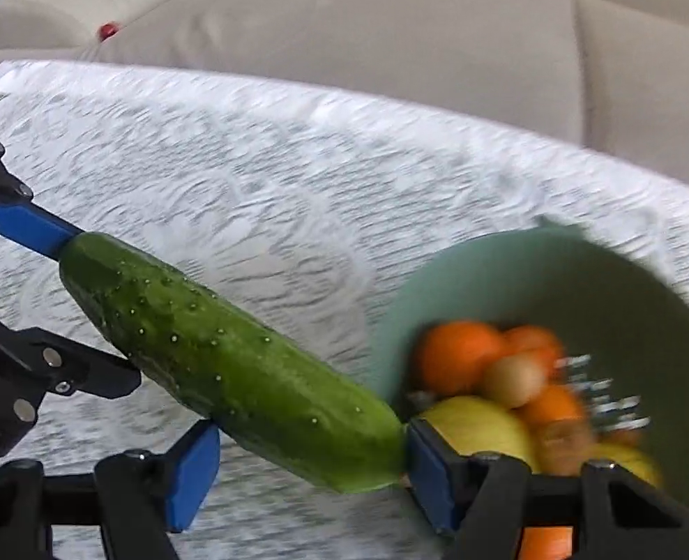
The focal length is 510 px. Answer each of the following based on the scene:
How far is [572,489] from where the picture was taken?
0.271 feet

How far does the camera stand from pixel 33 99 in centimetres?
57.6

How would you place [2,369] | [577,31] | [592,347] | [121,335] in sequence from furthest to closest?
1. [577,31]
2. [592,347]
3. [121,335]
4. [2,369]

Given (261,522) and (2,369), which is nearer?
(2,369)

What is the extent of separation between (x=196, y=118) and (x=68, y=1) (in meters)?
0.525

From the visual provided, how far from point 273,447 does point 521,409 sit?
0.510ft

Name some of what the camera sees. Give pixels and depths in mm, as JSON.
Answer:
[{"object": "cucumber", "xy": [224, 367], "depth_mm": 136}, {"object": "beige sofa", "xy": [426, 11], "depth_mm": 719}]

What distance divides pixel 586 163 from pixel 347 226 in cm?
25.7

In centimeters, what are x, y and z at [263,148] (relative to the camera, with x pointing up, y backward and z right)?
(12.2, -47.0, -7.4)

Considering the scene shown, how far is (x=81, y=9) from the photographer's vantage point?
2.453 feet

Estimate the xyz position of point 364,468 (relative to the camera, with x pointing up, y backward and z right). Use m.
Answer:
(-0.048, -0.128, 0.005)

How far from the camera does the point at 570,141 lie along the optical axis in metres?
0.544

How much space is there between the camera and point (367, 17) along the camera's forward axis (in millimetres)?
693

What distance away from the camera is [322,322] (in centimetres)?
33.9

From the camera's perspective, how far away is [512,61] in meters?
0.629

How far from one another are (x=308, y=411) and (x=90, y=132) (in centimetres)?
50.0

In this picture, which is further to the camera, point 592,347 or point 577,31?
point 577,31

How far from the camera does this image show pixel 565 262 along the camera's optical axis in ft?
0.920
